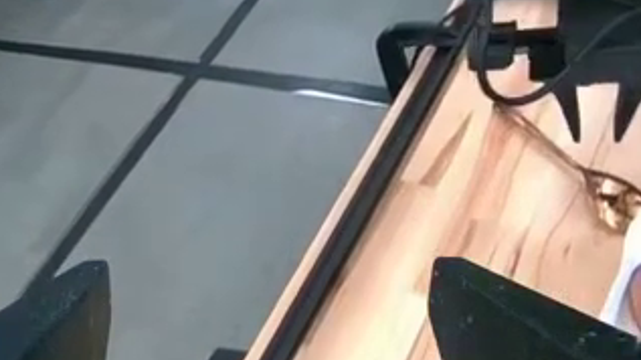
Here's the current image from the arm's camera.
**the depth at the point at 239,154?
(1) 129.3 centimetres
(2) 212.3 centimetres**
(2)

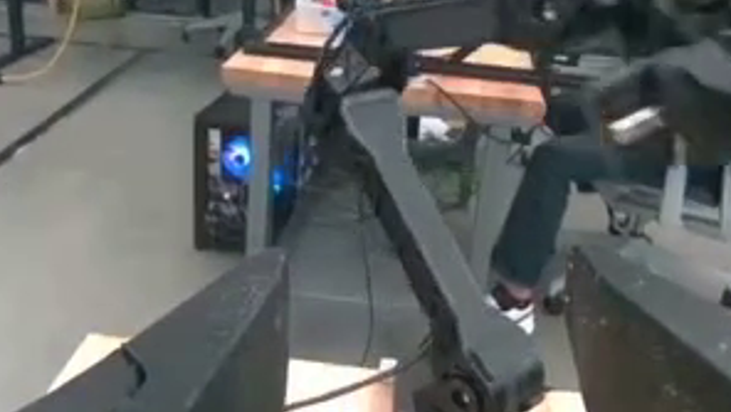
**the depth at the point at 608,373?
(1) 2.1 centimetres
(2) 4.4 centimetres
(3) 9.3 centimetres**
(3)

